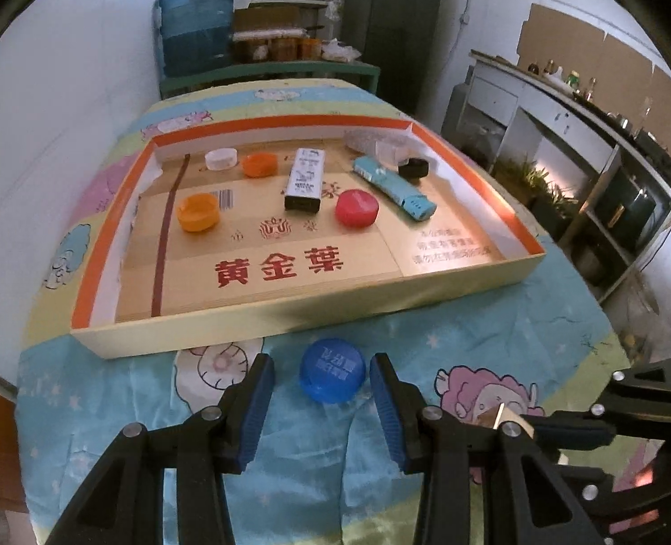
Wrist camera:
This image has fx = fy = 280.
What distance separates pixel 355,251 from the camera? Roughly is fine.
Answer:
~0.18 m
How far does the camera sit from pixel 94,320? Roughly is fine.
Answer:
~0.10 m
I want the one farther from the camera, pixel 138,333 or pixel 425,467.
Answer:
pixel 138,333
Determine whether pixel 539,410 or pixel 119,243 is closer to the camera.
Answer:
pixel 539,410
